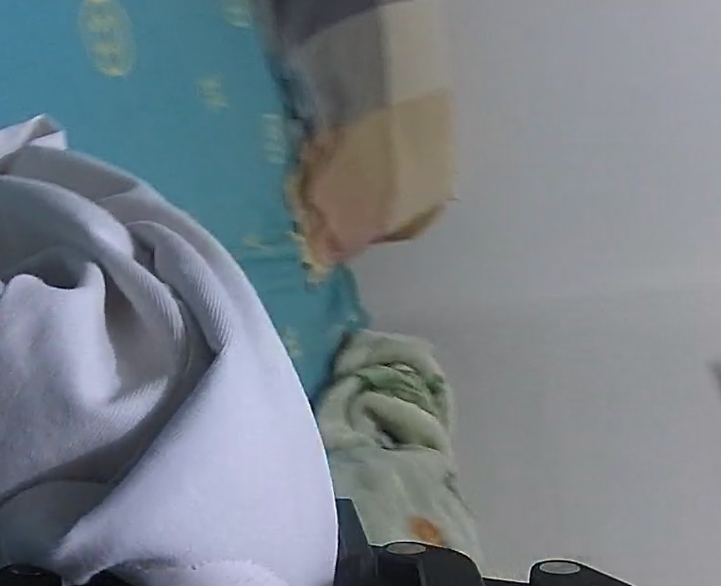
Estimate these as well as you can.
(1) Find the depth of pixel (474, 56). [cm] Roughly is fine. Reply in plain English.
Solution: The distance between the lens and pixel (474, 56) is 133 cm.
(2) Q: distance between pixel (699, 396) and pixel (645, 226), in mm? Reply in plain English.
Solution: As the crow flies, pixel (699, 396) to pixel (645, 226) is 421 mm.
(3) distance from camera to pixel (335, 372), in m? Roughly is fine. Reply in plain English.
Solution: From where the picture was taken, pixel (335, 372) is about 1.07 m away.
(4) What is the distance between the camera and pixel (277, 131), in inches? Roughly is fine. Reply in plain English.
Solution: The z-distance from the camera to pixel (277, 131) is 39 in.
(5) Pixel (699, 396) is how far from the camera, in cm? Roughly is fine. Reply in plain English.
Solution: From where the picture was taken, pixel (699, 396) is about 128 cm away.
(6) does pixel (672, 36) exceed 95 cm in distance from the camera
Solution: yes
